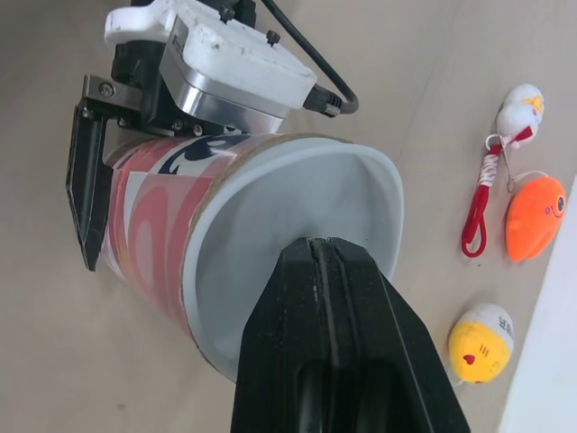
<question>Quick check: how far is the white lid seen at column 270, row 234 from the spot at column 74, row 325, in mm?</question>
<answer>149 mm</answer>
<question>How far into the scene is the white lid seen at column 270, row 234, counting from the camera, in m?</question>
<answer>0.106 m</answer>
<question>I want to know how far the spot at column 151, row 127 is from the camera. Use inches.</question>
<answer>5.8 in</answer>
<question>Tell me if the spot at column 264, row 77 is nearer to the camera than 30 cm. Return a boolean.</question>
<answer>true</answer>
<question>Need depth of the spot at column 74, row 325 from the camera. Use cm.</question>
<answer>19.0 cm</answer>
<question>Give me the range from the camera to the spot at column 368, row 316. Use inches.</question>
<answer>2.4 in</answer>
